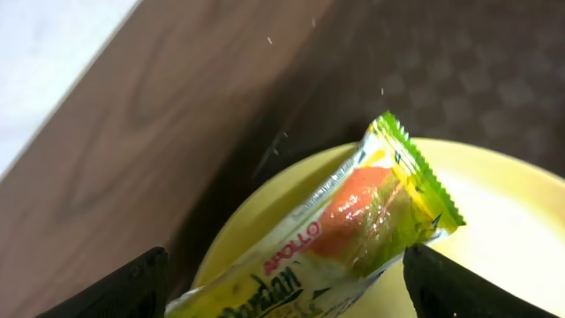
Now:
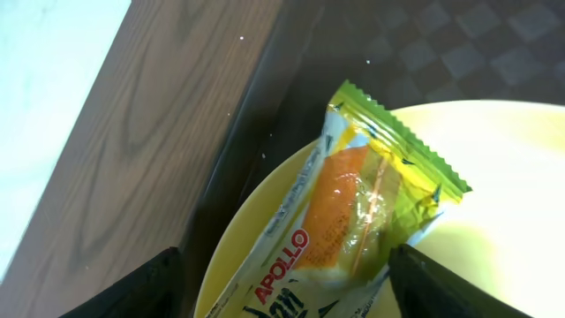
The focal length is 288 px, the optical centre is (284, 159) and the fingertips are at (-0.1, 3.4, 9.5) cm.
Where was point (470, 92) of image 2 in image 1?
[459, 136]
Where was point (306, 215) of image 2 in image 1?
[325, 211]
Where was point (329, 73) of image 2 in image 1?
[349, 92]
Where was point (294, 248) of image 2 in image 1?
[307, 236]
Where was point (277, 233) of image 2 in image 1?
[300, 219]
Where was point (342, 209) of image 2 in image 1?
[355, 214]
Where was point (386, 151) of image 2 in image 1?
[404, 176]
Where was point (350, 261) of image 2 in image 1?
[350, 258]
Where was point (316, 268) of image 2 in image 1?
[320, 257]
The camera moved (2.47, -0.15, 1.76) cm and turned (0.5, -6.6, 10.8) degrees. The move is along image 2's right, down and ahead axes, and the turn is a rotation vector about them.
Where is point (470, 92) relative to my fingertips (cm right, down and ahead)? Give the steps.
In image 1: (459, 136)
Lens distortion: small
With the camera's turn undone = (459, 136) rotated by (-0.5, 6.6, -10.8) degrees = (500, 99)
Parallax in x = 500 - 470 = 30 px
Pixels from centre = 500 - 284 = 216 px
Depth = (focal length × move right - pixels from centre × move ahead) / parallax = (288 × 2.47 - 216 × 1.76) / 30 = (711.36 - 380.16) / 30 = 331.2 / 30 = 11.0 cm
Right of the camera = (x - centre x) × depth / focal length = (470 - 284) × 11.0 / 288 = 7.1 cm
Down from the camera = (y - centre y) × depth / focal length = (92 - 159) × 11.0 / 288 = -2.6 cm
Offset = (right, down, depth) - fingertips = (7.1, -2.6, 11.0) - (-0.1, 3.4, 9.5) = (7.2, -6.0, 1.5) cm
Is that point where the fingertips would close? no
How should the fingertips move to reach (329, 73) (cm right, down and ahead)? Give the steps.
In image 1: (349, 92)
Lens distortion: small
With the camera's turn undone = (349, 92) rotated by (-0.5, 6.6, -10.8) degrees = (370, 78)
Parallax in x = 370 - 329 = 41 px
Pixels from centre = 370 - 284 = 86 px
Depth = (focal length × move right - pixels from centre × move ahead) / parallax = (288 × 2.47 - 86 × 1.76) / 41 = (711.36 - 151.36) / 41 = 560 / 41 = 13.7 cm
Right of the camera = (x - centre x) × depth / focal length = (329 - 284) × 13.7 / 288 = 2.1 cm
Down from the camera = (y - centre y) × depth / focal length = (73 - 159) × 13.7 / 288 = -4.1 cm
Offset = (right, down, depth) - fingertips = (2.1, -4.1, 13.7) - (-0.1, 3.4, 9.5) = (2.2, -7.5, 4.2) cm
Is that point where the fingertips would close? no
